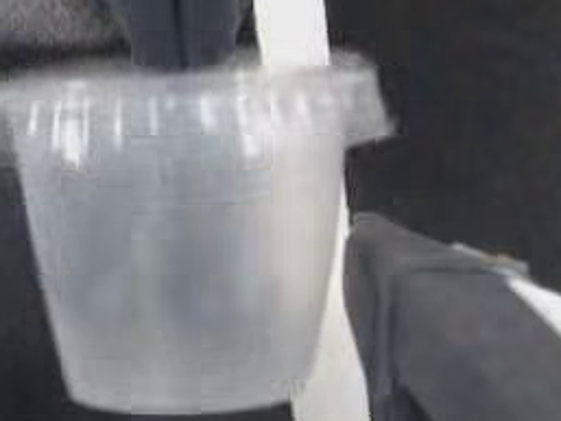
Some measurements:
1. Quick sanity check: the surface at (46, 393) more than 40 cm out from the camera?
no
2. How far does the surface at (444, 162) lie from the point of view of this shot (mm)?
181 mm
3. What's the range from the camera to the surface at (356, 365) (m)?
0.170 m
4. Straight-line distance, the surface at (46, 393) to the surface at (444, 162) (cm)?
5.8 cm
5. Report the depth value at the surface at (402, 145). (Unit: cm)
18.2 cm
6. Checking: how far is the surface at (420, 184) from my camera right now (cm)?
18.0 cm
